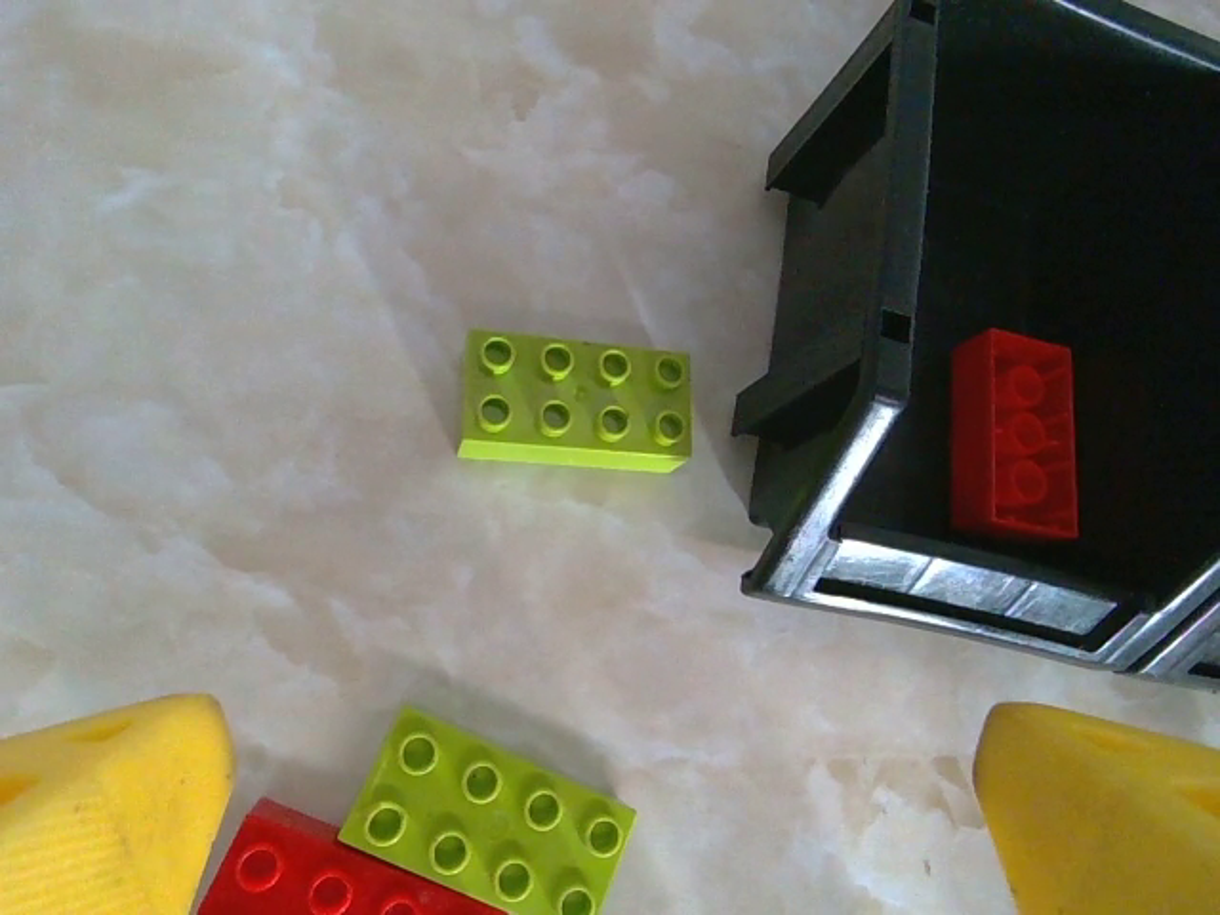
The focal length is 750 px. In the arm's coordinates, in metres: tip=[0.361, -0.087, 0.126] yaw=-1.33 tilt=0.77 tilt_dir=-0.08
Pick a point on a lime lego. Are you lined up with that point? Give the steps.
Lime lego: at (487, 820)
Where the gripper would land if lowered vertically: (476, 701)
Offset right in the picture ≈ 0.001 m
Offset up in the picture ≈ -0.026 m
Picture right, in the arm's axes = (cos(yaw), sin(yaw)) = (cos(-1.33), sin(-1.33)) = (0.238, -0.971)
Picture up, in the arm's axes = (-sin(yaw), cos(yaw)) = (0.971, 0.238)
Move = offset right × picture right + offset up × picture up = 0.001 × (0.238, -0.971) + (-0.026) × (0.971, 0.238) = (-0.025, -0.007) m
New position = tip + move = (0.361, -0.087) + (-0.025, -0.007) = (0.336, -0.094) m
Distance to move = √((-0.025)² + (-0.007)²) = 0.026 m
Lined up (within 0.02 m)? 0.026 ≥ 0.02, so no
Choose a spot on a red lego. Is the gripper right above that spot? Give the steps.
Red lego: at (1016, 435)
Where the gripper would land if lowered vertically: (476, 701)
Offset right in the picture ≈ 0.163 m
Offset up in the picture ≈ 0.080 m
Picture right, in the arm's axes = (cos(yaw), sin(yaw)) = (cos(-1.33), sin(-1.33)) = (0.238, -0.971)
Picture up, in the arm's axes = (-sin(yaw), cos(yaw)) = (0.971, 0.238)
Move = offset right × picture right + offset up × picture up = 0.163 × (0.238, -0.971) + 0.080 × (0.971, 0.238) = (0.116, -0.139) m
New position = tip + move = (0.361, -0.087) + (0.116, -0.139) = (0.477, -0.226) m
Distance to move = √(0.116² + (-0.139)²) = 0.181 m
Lined up (within 0.02 m)? 0.181 ≥ 0.02, so no
